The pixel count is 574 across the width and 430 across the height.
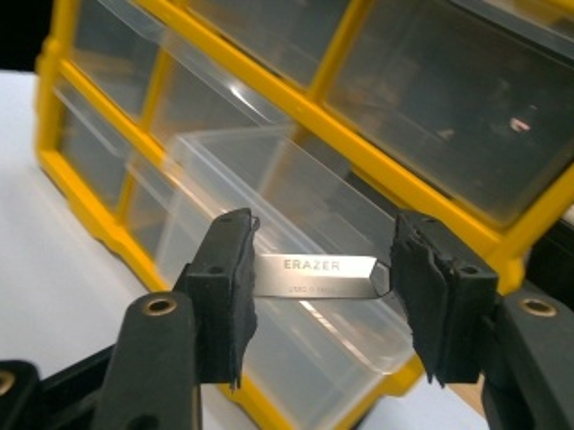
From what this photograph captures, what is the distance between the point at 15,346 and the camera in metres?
0.254

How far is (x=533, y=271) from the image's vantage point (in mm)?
1407

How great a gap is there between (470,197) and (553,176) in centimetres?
3.3

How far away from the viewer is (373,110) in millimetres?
195

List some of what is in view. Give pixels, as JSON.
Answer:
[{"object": "pulled-out clear drawer", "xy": [298, 330]}]

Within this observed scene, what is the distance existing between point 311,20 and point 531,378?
0.198 metres

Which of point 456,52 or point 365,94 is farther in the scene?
point 365,94

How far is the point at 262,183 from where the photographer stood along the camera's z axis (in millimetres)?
231

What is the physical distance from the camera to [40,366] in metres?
0.251

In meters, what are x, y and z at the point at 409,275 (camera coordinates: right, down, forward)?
(0.029, 0.014, 0.092)

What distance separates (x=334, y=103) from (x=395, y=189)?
2.24 inches

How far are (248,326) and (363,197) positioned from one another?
0.413 feet

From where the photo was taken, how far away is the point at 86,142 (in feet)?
1.157

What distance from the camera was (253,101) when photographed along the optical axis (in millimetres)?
227

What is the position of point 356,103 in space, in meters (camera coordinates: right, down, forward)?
(0.036, -0.058, 0.200)

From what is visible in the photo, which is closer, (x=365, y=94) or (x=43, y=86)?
(x=365, y=94)

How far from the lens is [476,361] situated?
7.6 centimetres

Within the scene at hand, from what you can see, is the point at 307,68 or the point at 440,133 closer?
the point at 440,133
